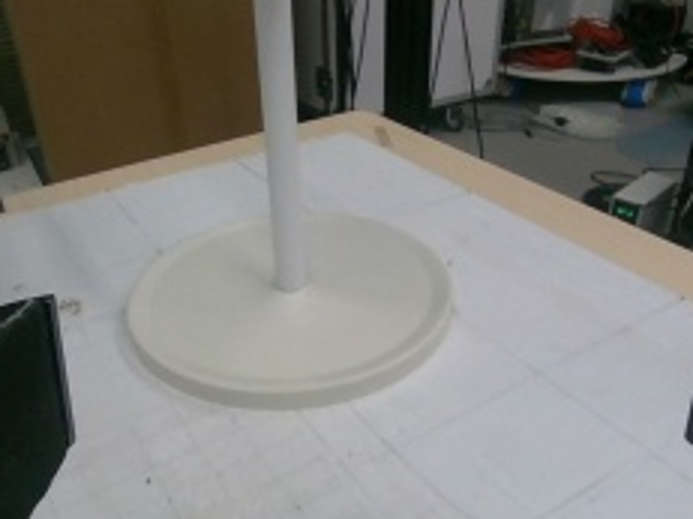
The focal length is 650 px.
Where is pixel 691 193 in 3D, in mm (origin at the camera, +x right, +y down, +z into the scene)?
(816, -155, 1601)

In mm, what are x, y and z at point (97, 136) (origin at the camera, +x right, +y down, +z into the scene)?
(-720, -355, 1862)

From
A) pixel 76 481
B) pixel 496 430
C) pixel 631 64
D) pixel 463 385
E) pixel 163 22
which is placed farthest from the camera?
pixel 631 64

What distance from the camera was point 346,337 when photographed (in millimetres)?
375

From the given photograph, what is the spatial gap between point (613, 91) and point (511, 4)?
586 mm

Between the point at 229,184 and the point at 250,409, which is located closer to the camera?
the point at 250,409

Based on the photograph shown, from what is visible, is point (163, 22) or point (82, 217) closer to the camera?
point (82, 217)

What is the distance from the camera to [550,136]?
250.3 centimetres

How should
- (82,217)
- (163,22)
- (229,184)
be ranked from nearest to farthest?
(82,217)
(229,184)
(163,22)

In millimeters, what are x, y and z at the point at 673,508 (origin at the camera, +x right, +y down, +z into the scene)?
(140, 107, 282)

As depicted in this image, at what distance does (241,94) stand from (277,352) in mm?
1745

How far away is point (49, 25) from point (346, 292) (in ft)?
5.310

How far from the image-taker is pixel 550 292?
1.417 ft

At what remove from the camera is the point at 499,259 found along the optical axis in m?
0.469

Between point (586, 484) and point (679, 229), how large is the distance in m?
1.540

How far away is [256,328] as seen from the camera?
0.384 meters

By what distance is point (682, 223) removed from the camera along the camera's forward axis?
163.6cm

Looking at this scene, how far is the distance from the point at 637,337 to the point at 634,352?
16 millimetres

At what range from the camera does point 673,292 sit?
1.405 feet

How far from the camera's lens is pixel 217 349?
1.205ft

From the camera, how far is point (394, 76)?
1503mm

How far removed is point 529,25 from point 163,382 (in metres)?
3.050

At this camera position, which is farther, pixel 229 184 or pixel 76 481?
pixel 229 184
